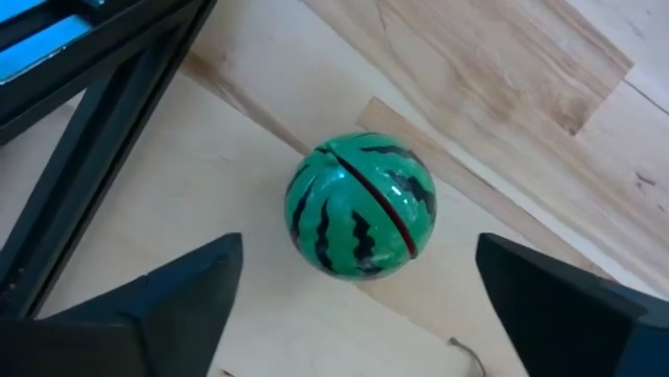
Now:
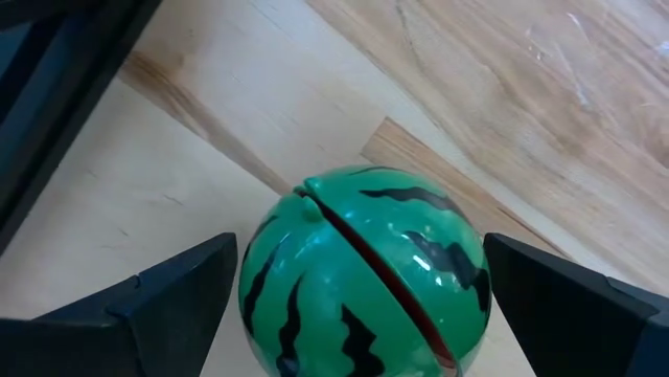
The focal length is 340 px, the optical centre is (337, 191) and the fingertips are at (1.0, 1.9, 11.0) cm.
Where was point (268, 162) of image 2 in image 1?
[290, 130]
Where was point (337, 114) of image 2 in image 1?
[338, 95]
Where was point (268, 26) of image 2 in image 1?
[286, 30]
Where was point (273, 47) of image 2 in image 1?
[290, 46]
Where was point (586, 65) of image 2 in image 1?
[512, 57]
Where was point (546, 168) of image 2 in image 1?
[483, 129]
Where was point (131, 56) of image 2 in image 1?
[189, 54]
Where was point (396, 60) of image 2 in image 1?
[379, 54]
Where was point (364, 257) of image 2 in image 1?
[364, 185]
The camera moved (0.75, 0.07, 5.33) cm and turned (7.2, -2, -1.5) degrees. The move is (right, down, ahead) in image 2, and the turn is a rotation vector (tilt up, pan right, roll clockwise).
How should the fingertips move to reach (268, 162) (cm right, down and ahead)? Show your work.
Match in image 1: (290, 130)
Lens distortion: small
Without the rotation = (290, 130) rotated by (-7.2, 2, 1.5) degrees = (304, 172)
Disparity in x = 304 − 268 = 36 px
Pixels from centre = 304 − 337 = -33 px
Depth = (focal length × move right − pixels from centre × move ahead) / disparity = (340 × 0.75 − (-33) × 5.33) / 36 = (255 − (-175.89)) / 36 = 430.89 / 36 = 12.0 cm
Right of the camera = (x − centre x) × depth / focal length = (268 − 337) × 12.0 / 340 = -2.4 cm
Down from the camera = (y − centre y) × depth / focal length = (162 − 191) × 12.0 / 340 = -1.0 cm
Offset = (right, down, depth) − fingertips = (-2.4, -1.0, 12.0) − (1.0, 1.9, 11.0) = (-3.4, -2.9, 1.0) cm
Between the fingers? no
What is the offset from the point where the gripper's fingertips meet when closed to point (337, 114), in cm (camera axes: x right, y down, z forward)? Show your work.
Match in image 1: (338, 95)
Lens distortion: small
Without the rotation = (338, 95) rotated by (-7.2, 2, 1.5) degrees = (352, 140)
Disparity in y = 140 − 114 = 26 px
Pixels from centre = 140 − 191 = -51 px
Depth = (focal length × move down − pixels from centre × move ahead) / disparity = (340 × 0.07 − (-51) × 5.33) / 26 = (23.8 − (-271.83)) / 26 = 295.63 / 26 = 11.4 cm
Right of the camera = (x − centre x) × depth / focal length = (337 − 337) × 11.4 / 340 = 0.0 cm
Down from the camera = (y − centre y) × depth / focal length = (114 − 191) × 11.4 / 340 = -2.6 cm
Offset = (right, down, depth) − fingertips = (0.0, -2.6, 11.4) − (1.0, 1.9, 11.0) = (-1.0, -4.5, 0.4) cm
Between the fingers? no
